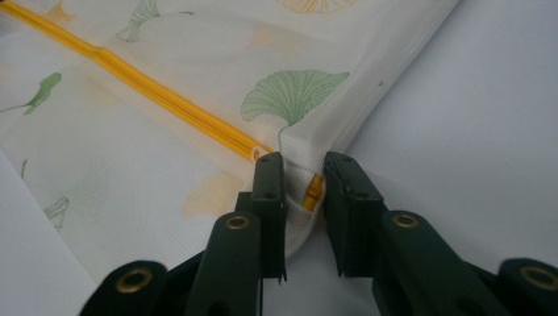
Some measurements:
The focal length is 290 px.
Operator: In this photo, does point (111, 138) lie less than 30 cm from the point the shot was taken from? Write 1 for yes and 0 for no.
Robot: 1
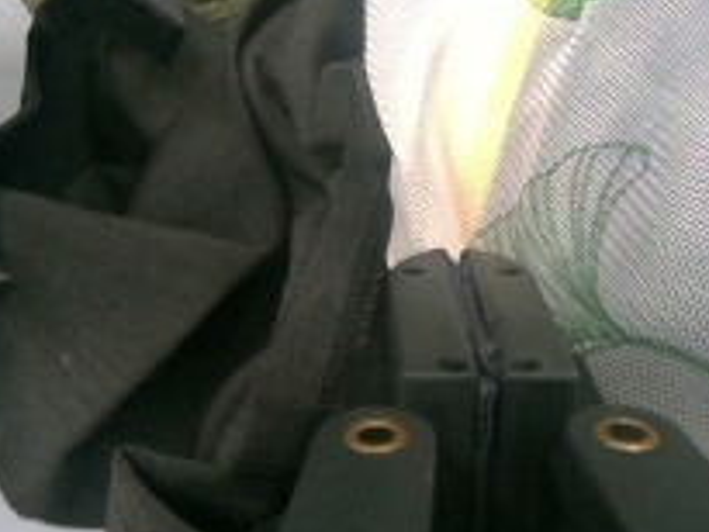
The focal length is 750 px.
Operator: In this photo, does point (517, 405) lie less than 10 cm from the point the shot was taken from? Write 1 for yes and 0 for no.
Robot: 1
